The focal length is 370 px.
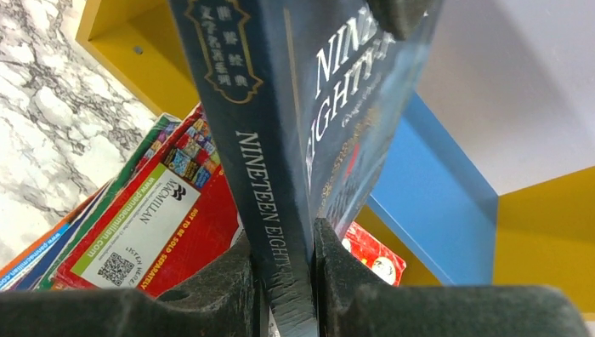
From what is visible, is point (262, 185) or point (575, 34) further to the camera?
point (575, 34)

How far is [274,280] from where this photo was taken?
0.337ft

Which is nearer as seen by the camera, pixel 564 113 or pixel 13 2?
pixel 13 2

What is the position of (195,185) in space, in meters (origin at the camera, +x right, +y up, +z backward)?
(-0.057, -0.010, -0.209)

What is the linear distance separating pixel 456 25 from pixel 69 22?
460mm

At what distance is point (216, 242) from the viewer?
0.671 feet

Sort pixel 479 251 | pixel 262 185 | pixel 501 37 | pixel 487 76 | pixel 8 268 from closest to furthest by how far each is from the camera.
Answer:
pixel 262 185, pixel 8 268, pixel 479 251, pixel 501 37, pixel 487 76

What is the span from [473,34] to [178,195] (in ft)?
1.508

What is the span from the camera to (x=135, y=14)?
407 millimetres

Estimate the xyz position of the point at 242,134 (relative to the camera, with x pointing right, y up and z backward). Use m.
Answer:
(-0.010, 0.006, -0.067)

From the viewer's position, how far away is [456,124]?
22.76 inches

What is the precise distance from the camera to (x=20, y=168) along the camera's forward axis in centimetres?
30.4

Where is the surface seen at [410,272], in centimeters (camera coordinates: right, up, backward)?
(16.3, -15.0, -52.0)

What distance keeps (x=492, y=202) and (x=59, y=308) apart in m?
0.545

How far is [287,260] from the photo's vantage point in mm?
96

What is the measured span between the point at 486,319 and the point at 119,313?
0.108 ft

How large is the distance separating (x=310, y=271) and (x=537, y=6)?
497mm

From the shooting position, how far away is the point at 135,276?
0.177 meters

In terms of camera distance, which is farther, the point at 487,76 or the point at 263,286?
the point at 487,76

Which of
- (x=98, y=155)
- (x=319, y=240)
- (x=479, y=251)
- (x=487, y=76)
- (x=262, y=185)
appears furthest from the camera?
(x=487, y=76)

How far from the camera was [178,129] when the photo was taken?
213mm

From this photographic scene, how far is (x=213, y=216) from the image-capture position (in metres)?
0.208

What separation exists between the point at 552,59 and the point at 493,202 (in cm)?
19.9
